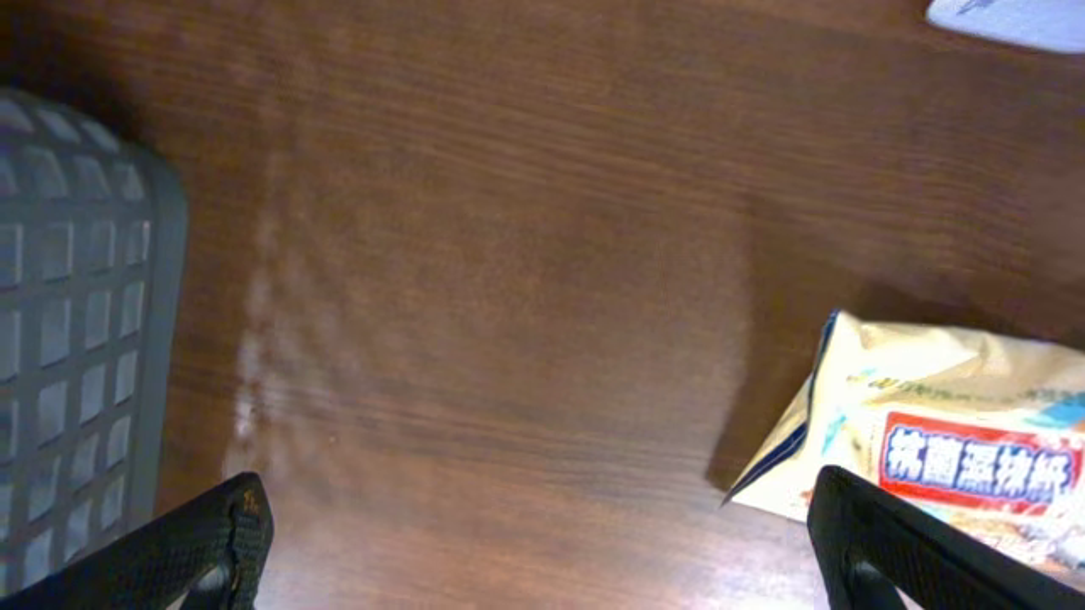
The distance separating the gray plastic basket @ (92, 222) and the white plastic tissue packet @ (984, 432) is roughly 17 inches.
